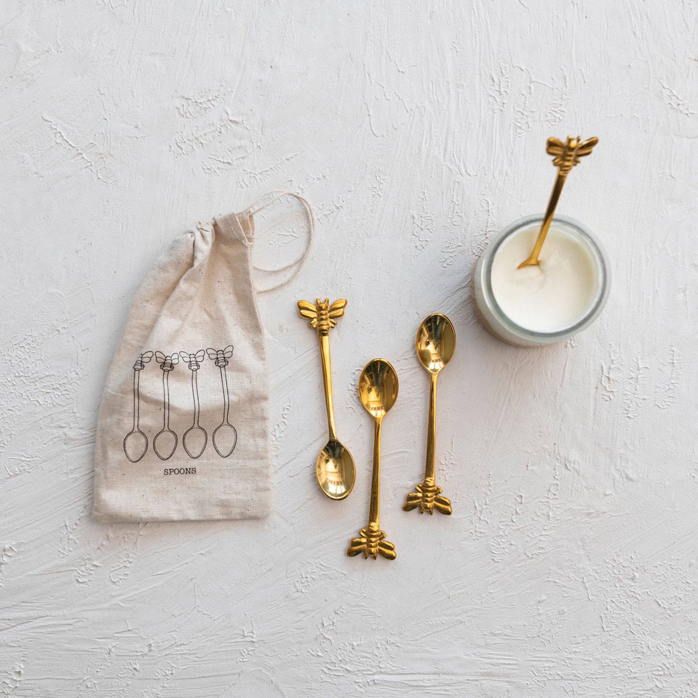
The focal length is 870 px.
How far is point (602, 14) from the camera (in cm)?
55.5
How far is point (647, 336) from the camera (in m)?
0.546
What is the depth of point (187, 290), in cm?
52.7
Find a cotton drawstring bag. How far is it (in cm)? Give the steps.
Pixel: (191, 384)
Edge pixels: (163, 518), (230, 214)
Size in pixels = √((230 - 163)² + (518 - 214)²) = 311 px
True size ≈ 19.0 cm
Depth = focal length × true size / size in pixels = 870 × 19.0 / 311 = 53.2 cm
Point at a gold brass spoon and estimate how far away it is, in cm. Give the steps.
Pixel: (433, 361)
Edge pixels: (427, 511), (437, 313)
Size in pixels = √((437 - 427)² + (511 - 313)²) = 198 px
True size ≈ 12.2 cm
Depth = focal length × true size / size in pixels = 870 × 12.2 / 198 = 53.6 cm
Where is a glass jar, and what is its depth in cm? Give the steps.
Pixel: (497, 313)
Edge pixels: (479, 318), (602, 245)
Size in pixels = √((602 - 479)² + (318 - 245)²) = 143 px
True size ≈ 8.2 cm
Depth = focal length × true size / size in pixels = 870 × 8.2 / 143 = 49.9 cm
